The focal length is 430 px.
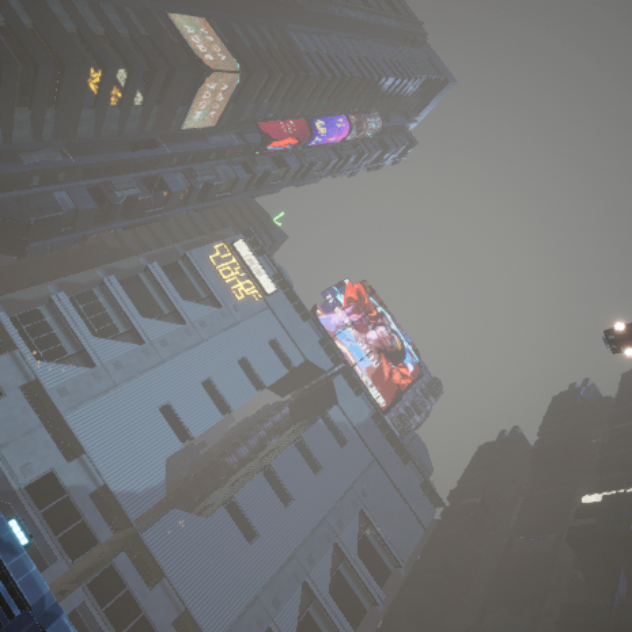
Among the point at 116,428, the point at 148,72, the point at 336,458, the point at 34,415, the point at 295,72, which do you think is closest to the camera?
the point at 34,415

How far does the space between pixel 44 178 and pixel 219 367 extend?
1072 inches

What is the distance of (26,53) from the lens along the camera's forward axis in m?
36.3

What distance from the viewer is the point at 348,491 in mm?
54798

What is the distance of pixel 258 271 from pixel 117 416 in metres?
29.1

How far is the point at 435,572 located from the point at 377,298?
140 feet

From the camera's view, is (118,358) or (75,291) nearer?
(118,358)

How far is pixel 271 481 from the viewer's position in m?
49.4

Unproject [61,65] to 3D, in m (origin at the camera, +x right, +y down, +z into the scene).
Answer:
(-22.40, -21.82, 37.89)

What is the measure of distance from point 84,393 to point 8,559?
30373 millimetres

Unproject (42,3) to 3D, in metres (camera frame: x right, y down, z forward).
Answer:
(-25.00, -28.35, 39.54)

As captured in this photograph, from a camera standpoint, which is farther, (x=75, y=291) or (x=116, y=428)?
(x=75, y=291)

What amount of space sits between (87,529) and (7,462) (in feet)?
29.6

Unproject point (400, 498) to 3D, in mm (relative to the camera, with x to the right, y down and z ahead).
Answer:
(11366, 25144, 59391)

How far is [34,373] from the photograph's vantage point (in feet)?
129

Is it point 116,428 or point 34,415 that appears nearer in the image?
point 34,415

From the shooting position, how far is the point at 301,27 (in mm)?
68481

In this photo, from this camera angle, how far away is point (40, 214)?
42479 mm

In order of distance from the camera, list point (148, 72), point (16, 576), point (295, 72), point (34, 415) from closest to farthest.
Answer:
1. point (16, 576)
2. point (34, 415)
3. point (148, 72)
4. point (295, 72)

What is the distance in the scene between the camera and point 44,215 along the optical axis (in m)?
42.7

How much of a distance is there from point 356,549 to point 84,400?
3569 centimetres

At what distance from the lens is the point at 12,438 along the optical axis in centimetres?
3614

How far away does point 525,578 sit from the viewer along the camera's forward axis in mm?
52749
